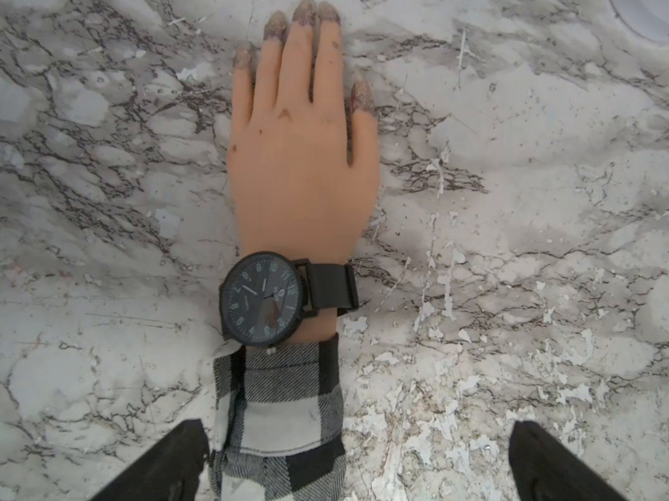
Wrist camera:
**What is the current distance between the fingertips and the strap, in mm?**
71

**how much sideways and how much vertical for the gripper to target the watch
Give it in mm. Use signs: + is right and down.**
-37, -8

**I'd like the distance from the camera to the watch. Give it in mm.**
141

